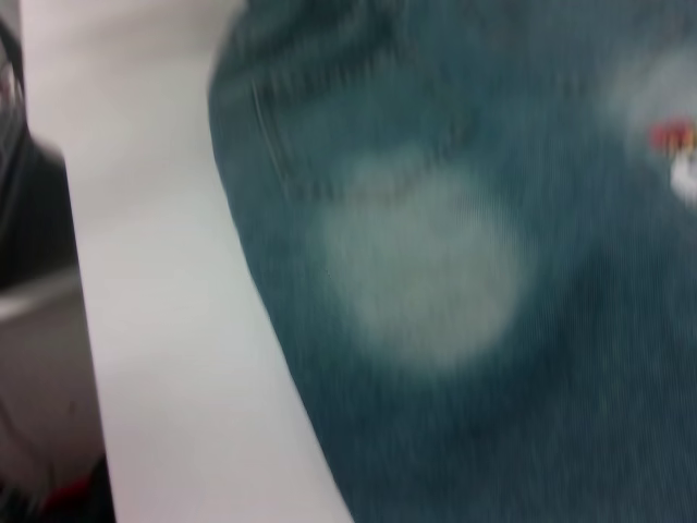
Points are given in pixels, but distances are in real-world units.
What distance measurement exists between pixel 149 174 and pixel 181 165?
2.3 centimetres

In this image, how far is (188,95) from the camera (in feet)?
1.703

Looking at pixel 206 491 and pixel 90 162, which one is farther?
pixel 90 162

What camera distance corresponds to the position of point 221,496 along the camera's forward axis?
0.284m

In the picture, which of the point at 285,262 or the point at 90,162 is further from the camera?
the point at 90,162

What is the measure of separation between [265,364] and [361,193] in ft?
0.416

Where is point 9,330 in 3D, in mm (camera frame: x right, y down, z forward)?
(-296, 58, 570)

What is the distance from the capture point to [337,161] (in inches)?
16.65

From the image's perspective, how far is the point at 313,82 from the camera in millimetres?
493

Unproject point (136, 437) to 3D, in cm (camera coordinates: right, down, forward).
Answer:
(-10.3, 8.2, 31.3)

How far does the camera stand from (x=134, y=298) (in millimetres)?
377

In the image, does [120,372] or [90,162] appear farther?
[90,162]

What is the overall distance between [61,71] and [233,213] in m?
0.296

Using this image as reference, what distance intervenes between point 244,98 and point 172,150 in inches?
2.71

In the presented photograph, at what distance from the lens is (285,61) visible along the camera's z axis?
1.708ft

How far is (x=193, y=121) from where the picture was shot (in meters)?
0.493

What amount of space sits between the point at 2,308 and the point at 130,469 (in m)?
0.327

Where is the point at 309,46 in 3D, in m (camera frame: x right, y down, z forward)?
(-0.037, -0.173, 0.528)

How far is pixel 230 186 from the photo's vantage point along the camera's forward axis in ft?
1.403

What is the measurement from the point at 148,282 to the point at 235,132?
13.9 centimetres

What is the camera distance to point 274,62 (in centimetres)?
52.3
